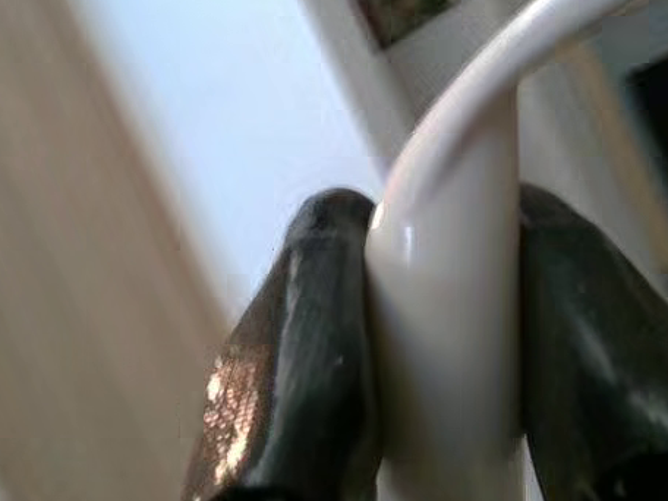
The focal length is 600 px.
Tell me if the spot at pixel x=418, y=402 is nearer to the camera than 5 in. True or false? true
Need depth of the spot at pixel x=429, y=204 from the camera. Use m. approx. 0.067 m
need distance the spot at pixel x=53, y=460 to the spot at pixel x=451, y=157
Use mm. approx. 929 mm
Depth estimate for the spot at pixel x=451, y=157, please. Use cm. approx. 6.5 cm
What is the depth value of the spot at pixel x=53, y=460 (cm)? approx. 85.0 cm
